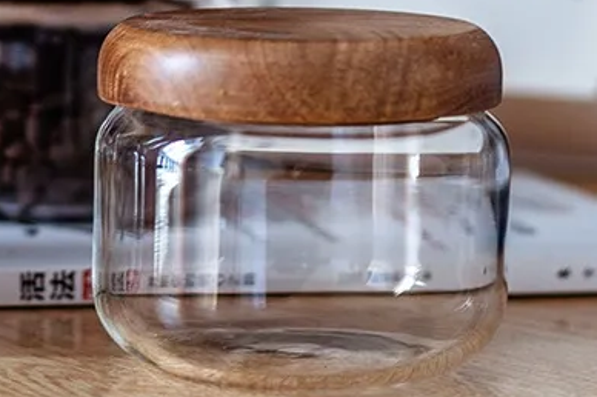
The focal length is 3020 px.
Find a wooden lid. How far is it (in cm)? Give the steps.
Position in the image: (299, 68)
Opposite edges: (102, 65), (499, 68)
Size in pixels = sqrt((499 - 102)**2 + (68 - 65)**2) = 397 px
Actual size ~ 9.0 cm
Distance from the camera = focal length * actual size / size in pixels = 3020 * 9.0 / 397 = 68.5 cm
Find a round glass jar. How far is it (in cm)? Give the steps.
Position in the image: (300, 194)
Opposite edges: (97, 182), (506, 210)
Size in pixels = sqrt((506 - 97)**2 + (210 - 182)**2) = 410 px
Actual size ~ 9.7 cm
Distance from the camera = focal length * actual size / size in pixels = 3020 * 9.7 / 410 = 71.4 cm
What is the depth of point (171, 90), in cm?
68.6
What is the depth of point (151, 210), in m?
0.721
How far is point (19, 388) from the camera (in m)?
0.707
